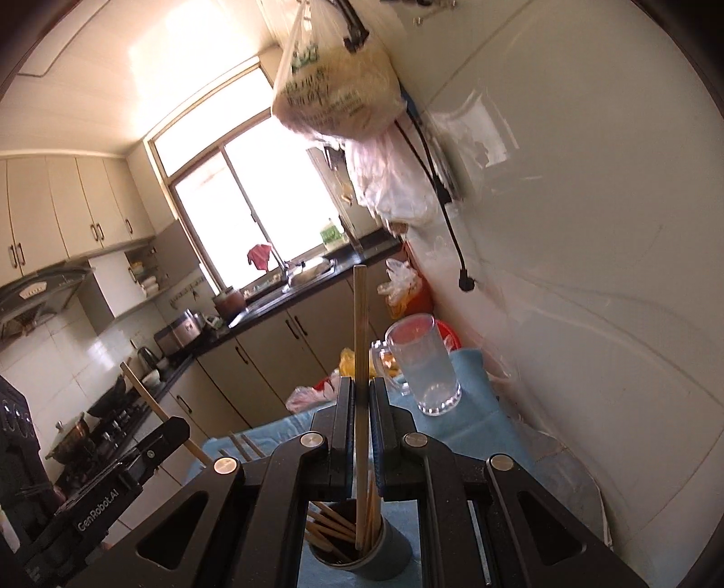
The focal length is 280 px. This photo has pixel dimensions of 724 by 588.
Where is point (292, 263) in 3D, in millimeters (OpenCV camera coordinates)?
(-461, -351, 1927)

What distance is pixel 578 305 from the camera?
0.801 feet

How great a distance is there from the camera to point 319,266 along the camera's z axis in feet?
5.182

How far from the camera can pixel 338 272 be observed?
141.2 centimetres

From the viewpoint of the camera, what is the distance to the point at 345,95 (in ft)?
1.095

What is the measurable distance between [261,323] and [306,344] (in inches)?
10.87

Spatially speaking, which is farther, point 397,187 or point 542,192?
point 397,187

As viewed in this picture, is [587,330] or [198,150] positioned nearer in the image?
[587,330]

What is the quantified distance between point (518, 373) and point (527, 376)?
0.049 meters

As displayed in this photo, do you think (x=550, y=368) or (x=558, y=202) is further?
(x=550, y=368)

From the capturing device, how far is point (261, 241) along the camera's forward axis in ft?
6.354

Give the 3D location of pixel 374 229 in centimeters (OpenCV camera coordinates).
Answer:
(11.8, -56.1, 180.7)

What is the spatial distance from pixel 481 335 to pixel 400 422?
712mm

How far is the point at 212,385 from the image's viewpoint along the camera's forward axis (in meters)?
1.595

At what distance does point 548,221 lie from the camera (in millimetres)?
240

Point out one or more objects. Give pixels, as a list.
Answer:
- clear glass mug [423,371]

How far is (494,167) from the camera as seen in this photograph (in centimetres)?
28.6

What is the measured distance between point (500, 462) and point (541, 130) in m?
0.268
